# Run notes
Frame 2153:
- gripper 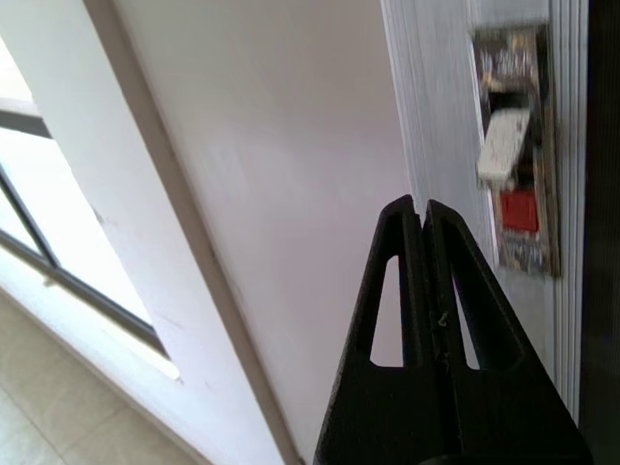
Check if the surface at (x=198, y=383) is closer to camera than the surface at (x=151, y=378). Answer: Yes.
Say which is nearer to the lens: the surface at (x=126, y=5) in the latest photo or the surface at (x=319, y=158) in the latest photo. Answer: The surface at (x=319, y=158) in the latest photo.
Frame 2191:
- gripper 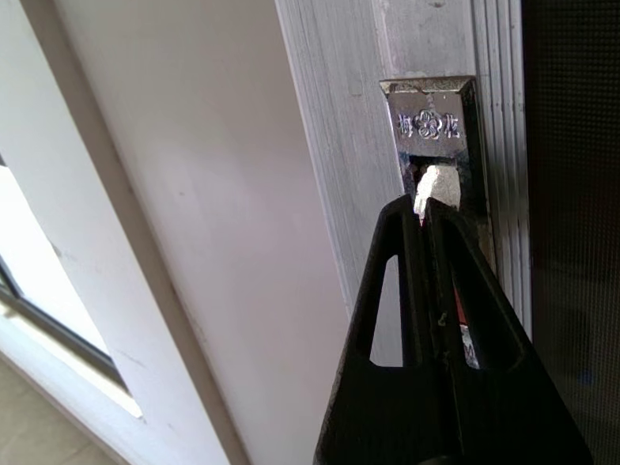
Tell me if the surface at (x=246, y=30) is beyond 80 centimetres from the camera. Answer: No.
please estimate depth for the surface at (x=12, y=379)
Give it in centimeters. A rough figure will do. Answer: About 259 centimetres.
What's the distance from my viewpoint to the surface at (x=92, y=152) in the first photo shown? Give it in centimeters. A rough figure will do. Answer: About 99 centimetres.
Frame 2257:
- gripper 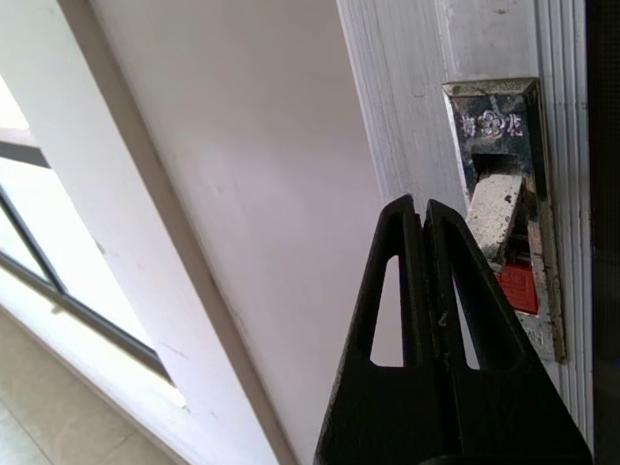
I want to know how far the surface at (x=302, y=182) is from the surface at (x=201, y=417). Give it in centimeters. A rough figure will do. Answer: About 92 centimetres.
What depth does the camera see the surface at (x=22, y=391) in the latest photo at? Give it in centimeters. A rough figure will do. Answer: About 265 centimetres.
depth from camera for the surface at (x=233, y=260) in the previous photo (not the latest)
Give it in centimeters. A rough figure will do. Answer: About 68 centimetres.
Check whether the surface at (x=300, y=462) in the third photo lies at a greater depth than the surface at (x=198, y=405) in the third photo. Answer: No.
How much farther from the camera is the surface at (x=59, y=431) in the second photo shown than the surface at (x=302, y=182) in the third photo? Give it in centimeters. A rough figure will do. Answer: 162 centimetres.
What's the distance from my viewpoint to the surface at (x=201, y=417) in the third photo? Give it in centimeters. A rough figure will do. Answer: About 130 centimetres.
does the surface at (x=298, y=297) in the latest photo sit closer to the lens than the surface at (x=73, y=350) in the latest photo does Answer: Yes.
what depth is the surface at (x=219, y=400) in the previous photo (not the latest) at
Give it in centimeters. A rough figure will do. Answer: About 100 centimetres.
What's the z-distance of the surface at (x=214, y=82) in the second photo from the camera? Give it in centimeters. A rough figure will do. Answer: About 52 centimetres.
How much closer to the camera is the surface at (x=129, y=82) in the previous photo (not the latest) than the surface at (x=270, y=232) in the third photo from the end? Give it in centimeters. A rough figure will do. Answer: 10 centimetres.
